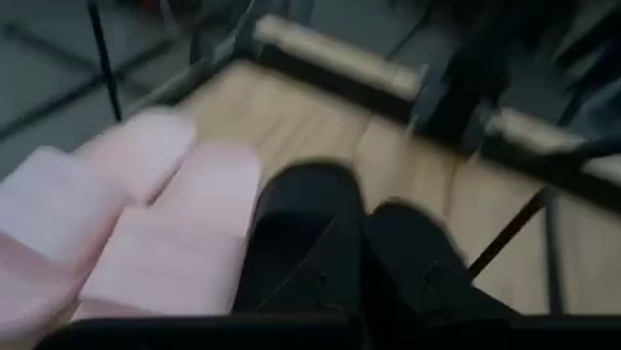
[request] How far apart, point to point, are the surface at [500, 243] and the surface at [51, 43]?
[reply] Estimated: 253.5 centimetres.
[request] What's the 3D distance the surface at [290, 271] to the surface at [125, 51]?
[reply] My estimate is 234.5 centimetres.
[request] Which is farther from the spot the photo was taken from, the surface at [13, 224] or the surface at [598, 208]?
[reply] The surface at [598, 208] is the farther one.
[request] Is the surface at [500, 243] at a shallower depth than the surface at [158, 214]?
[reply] no
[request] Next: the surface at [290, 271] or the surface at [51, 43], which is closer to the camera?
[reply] The surface at [290, 271] is nearer the lens.
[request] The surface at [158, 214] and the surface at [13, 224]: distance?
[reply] They're about 9.5 centimetres apart.
